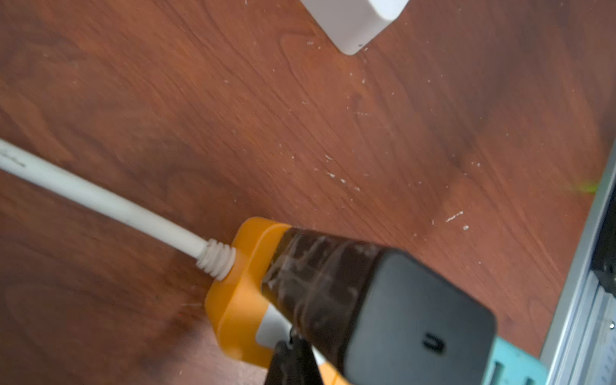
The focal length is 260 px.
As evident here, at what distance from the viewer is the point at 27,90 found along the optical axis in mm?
85

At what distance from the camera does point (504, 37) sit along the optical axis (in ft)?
0.70

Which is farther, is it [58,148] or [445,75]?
[445,75]

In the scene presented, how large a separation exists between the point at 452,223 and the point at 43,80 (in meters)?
0.23

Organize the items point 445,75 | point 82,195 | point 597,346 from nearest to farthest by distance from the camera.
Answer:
point 82,195
point 445,75
point 597,346

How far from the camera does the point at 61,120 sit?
0.294ft

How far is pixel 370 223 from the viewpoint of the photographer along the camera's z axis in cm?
15.6

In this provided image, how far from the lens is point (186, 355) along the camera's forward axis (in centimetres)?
11.1

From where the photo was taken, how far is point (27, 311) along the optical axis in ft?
0.28

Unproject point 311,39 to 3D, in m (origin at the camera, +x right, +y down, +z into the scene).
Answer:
(0.001, -0.074, 0.135)

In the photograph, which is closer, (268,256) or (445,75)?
(268,256)

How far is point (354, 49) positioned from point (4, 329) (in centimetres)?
18.4

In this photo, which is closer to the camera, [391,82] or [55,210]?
[55,210]

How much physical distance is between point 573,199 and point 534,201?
77 millimetres

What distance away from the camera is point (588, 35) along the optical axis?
0.28 meters

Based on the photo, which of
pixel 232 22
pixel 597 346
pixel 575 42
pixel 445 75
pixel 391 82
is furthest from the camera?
pixel 597 346

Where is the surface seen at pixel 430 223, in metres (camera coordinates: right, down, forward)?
(0.083, 0.020, 0.180)

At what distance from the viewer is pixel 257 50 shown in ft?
0.40

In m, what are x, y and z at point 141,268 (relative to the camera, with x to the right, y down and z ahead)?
(-0.069, 0.029, 0.102)

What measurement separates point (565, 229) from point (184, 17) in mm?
365

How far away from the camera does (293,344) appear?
85mm

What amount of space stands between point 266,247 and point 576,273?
354 millimetres

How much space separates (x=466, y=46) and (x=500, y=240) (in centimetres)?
14.5
